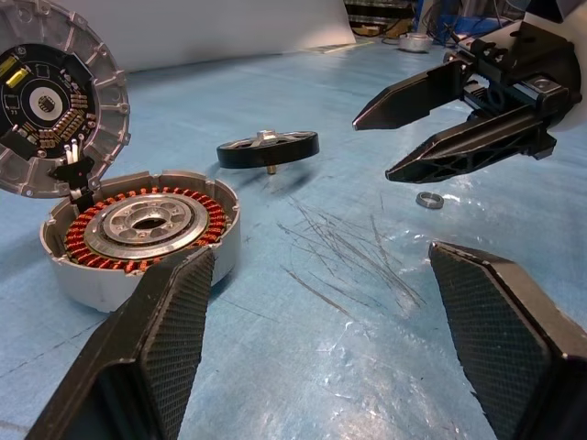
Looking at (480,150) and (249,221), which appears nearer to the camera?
(480,150)

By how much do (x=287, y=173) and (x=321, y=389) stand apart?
20.8cm

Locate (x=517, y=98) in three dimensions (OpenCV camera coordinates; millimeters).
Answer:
(111, -62, 179)

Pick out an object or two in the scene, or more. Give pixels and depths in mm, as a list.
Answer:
- small washer (430, 198): 298 mm
- housing (142, 234): 177 mm
- rotor (268, 149): 271 mm

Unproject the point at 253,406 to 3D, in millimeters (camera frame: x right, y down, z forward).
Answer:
(-17, 76, 147)

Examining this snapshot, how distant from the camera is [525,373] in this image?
0.065 m

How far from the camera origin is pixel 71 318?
17.9 cm

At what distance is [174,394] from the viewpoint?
0.073m

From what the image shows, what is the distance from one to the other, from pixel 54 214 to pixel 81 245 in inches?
1.07

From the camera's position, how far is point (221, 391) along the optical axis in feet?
0.496

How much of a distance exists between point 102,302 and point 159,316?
0.119 metres

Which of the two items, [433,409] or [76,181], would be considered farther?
[76,181]

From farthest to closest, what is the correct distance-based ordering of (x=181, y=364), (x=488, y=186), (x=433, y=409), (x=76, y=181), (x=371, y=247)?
(x=488, y=186) > (x=371, y=247) > (x=76, y=181) > (x=433, y=409) > (x=181, y=364)

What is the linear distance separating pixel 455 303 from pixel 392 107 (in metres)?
0.161

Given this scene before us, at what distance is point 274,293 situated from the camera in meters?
0.203

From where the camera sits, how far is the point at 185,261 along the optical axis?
0.086m

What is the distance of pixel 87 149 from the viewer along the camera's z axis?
0.616ft

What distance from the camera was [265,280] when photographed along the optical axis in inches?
8.30
